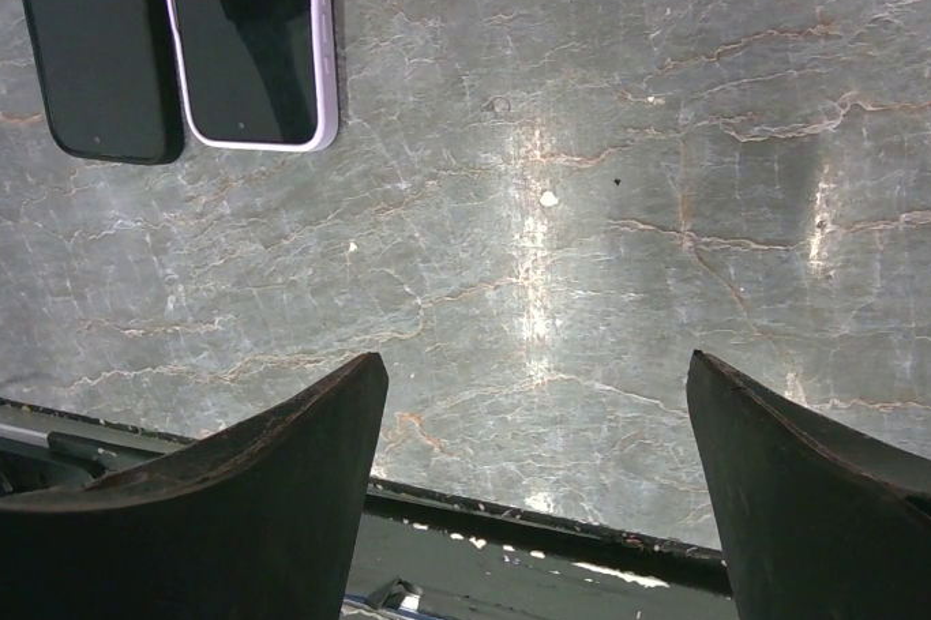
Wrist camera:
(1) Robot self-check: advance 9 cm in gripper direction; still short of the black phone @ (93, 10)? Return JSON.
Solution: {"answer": true}
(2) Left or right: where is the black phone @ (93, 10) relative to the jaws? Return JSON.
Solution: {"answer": "left"}
